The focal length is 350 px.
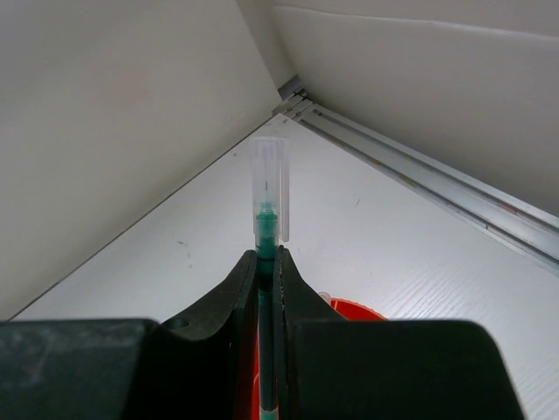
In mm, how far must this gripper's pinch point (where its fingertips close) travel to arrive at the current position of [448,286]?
234

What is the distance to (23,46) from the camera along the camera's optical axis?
409 millimetres

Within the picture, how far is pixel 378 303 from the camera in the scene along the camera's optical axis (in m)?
0.330

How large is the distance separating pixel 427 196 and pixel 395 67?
0.509 feet

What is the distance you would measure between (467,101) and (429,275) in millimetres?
179

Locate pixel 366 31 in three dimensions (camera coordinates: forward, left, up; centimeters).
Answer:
(40.2, -10.0, 21.3)

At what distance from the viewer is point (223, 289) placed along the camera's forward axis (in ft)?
0.324

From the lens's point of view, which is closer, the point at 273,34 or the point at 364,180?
the point at 364,180

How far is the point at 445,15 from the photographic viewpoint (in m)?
0.303

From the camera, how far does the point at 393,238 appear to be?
36.8 cm

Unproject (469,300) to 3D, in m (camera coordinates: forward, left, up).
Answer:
(0.299, -0.165, -0.077)

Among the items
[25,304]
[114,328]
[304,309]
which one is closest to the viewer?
[114,328]

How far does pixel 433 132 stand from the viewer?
0.419 meters

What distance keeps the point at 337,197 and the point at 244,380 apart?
14.99 inches

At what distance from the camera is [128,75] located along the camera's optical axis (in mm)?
482

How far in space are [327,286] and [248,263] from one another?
0.255m

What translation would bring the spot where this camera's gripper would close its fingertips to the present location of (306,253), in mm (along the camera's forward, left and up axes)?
(252, -34, -28)

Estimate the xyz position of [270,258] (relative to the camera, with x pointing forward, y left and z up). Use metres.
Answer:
(0.130, 0.004, -0.017)

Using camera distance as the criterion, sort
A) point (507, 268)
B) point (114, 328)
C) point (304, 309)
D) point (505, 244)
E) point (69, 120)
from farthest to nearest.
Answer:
point (69, 120), point (505, 244), point (507, 268), point (304, 309), point (114, 328)

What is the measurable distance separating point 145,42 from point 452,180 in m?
0.441

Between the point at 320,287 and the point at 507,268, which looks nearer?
the point at 507,268

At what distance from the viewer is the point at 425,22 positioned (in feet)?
1.064

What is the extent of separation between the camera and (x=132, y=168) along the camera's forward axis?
551 mm

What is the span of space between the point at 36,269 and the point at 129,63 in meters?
0.363

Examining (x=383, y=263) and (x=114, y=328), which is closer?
(x=114, y=328)

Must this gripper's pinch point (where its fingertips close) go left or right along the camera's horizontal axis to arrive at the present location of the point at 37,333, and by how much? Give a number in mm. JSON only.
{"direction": "left", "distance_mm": 19}

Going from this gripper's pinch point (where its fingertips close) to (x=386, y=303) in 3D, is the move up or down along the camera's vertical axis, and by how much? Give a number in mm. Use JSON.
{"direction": "down", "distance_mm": 67}
